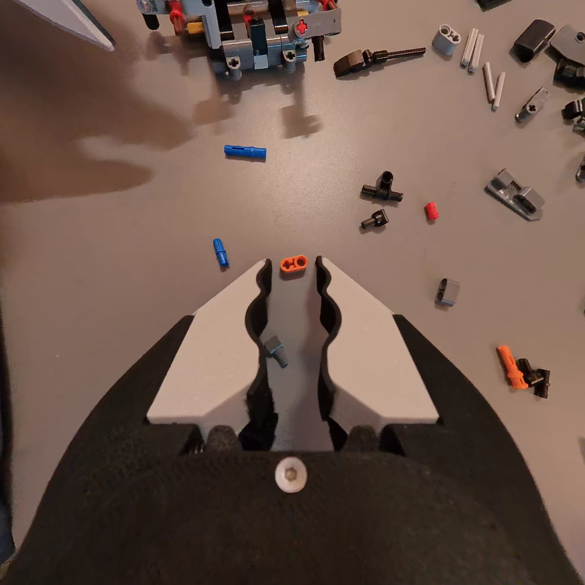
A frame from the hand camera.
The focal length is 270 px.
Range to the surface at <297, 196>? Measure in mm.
159 mm
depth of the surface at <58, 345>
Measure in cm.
15 cm
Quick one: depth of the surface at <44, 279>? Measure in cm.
15 cm
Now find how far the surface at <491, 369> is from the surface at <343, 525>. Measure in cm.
16 cm
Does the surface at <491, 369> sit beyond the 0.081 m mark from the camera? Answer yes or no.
yes
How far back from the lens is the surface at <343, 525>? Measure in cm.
4 cm
